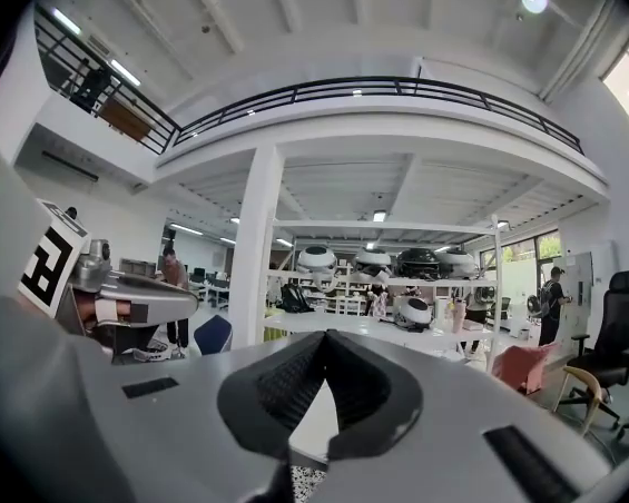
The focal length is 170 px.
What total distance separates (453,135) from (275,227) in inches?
67.37

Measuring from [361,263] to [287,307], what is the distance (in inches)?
34.00

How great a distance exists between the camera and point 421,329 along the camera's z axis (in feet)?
3.47

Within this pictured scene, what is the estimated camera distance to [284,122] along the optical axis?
1.37m

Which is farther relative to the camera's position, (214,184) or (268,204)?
(214,184)

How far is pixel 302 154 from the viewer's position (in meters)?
1.49

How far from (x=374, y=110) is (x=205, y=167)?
6.301 ft

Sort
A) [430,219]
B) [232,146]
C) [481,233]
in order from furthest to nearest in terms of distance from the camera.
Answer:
1. [430,219]
2. [232,146]
3. [481,233]

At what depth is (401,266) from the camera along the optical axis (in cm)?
118.8

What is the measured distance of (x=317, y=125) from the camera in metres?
1.27

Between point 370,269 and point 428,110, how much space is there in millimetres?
1424

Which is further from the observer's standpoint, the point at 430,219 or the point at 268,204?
the point at 430,219

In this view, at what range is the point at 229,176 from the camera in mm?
2256

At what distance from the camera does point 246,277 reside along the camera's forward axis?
4.091ft

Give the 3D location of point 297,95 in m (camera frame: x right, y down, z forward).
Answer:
(-0.243, -1.942, 1.638)

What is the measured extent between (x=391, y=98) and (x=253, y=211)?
4.990 feet

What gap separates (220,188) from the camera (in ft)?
8.63

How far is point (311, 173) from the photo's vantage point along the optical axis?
2.13 meters

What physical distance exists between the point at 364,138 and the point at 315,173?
3.331 ft

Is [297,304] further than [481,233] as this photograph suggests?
Yes

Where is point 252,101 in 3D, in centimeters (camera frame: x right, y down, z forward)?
(-91.9, -209.5, 183.9)

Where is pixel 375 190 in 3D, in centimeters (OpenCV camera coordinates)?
(93.0, -93.2, 238.2)

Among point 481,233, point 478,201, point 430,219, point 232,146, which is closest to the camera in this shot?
point 481,233
